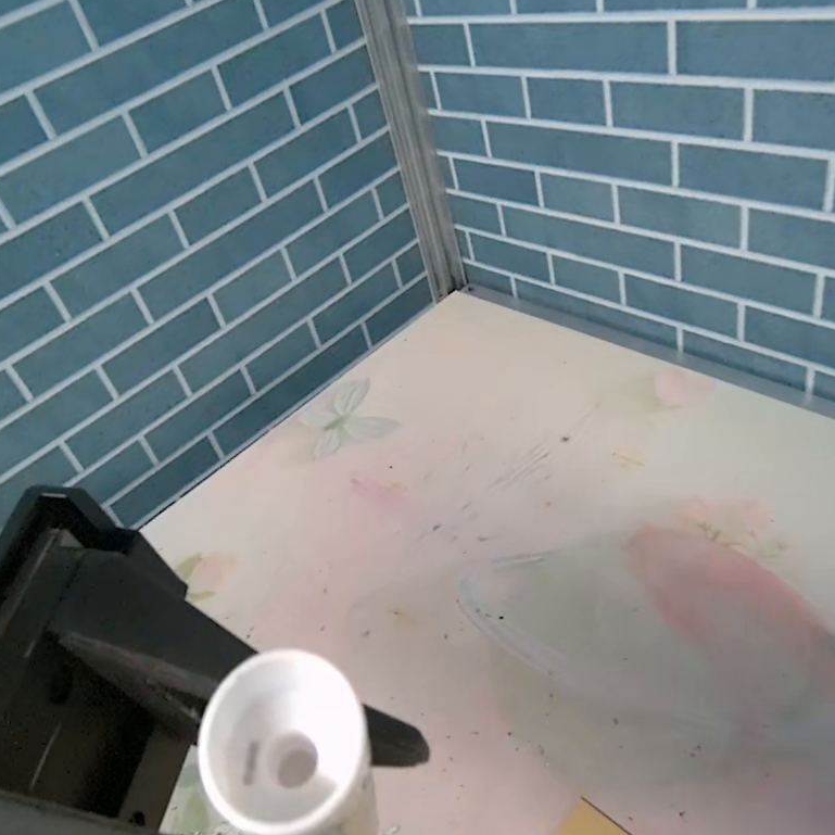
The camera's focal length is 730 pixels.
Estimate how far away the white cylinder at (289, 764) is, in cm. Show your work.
Physical span ≈ 2.5 cm
Edge pixels: (200, 774), (369, 756)
Span in the image = √((369 − 200)² + (774 − 756)²) = 170 px
Depth = focal length × physical span ÷ span in the image = 730 × 2.5 ÷ 170 = 10.7 cm
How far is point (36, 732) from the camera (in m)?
0.150
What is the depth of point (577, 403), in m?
0.661
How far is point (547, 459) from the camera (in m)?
0.622
